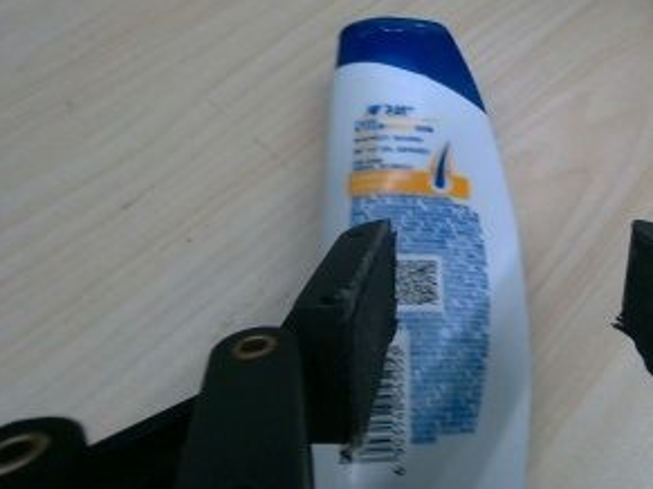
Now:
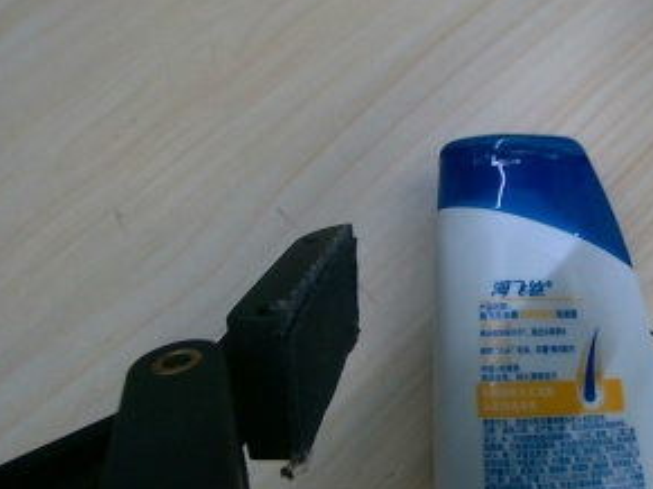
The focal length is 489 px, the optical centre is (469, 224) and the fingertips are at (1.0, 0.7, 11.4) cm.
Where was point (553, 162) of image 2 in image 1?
[422, 36]
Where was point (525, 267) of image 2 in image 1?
[393, 97]
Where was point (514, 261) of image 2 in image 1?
[385, 93]
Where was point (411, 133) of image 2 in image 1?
[325, 49]
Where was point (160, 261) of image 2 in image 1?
[102, 137]
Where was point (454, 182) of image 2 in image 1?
[346, 49]
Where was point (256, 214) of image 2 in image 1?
[191, 104]
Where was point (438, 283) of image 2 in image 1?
[327, 119]
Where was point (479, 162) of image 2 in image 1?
[366, 34]
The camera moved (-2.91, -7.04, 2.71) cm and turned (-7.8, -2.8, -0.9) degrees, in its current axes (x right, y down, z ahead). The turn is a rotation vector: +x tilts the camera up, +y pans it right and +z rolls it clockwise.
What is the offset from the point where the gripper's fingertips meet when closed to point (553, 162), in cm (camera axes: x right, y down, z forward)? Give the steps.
Same point in image 1: (422, 36)
Lens distortion: small
With the camera's turn undone = (422, 36) rotated by (7.8, 2.8, 0.9) degrees = (447, -45)
Parallax in y = -45 - 162 = -207 px
Pixels from centre = -45 - 224 = -269 px
Depth = (focal length × move down - pixels from centre × move ahead) / parallax = (489 × (-7.04) - (-269) × 2.71) / (-207) = (-3442.56 - (-728.99)) / (-207) = -2713.57 / (-207) = 13.1 cm
Right of the camera = (x - centre x) × depth / focal length = (553 - 469) × 13.1 / 489 = 2.3 cm
Down from the camera = (y - centre y) × depth / focal length = (162 - 224) × 13.1 / 489 = -1.7 cm
Offset = (right, down, depth) - fingertips = (2.3, -1.7, 13.1) - (1.0, 0.7, 11.4) = (1.3, -2.4, 1.7) cm
Between the fingers? no
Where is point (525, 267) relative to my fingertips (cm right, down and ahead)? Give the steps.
Same point in image 1: (393, 97)
Lens distortion: small
With the camera's turn undone = (393, 97) rotated by (7.8, 2.8, 0.9) degrees = (417, 23)
Parallax in y = 23 - 267 = -244 px
Pixels from centre = 23 - 224 = -201 px
Depth = (focal length × move down - pixels from centre × move ahead) / parallax = (489 × (-7.04) - (-201) × 2.71) / (-244) = (-3442.56 - (-544.71)) / (-244) = -2897.85 / (-244) = 11.9 cm
Right of the camera = (x - centre x) × depth / focal length = (525 - 469) × 11.9 / 489 = 1.4 cm
Down from the camera = (y - centre y) × depth / focal length = (267 - 224) × 11.9 / 489 = 1.0 cm
Offset = (right, down, depth) - fingertips = (1.4, 1.0, 11.9) - (1.0, 0.7, 11.4) = (0.4, 0.3, 0.5) cm
Between the fingers? yes
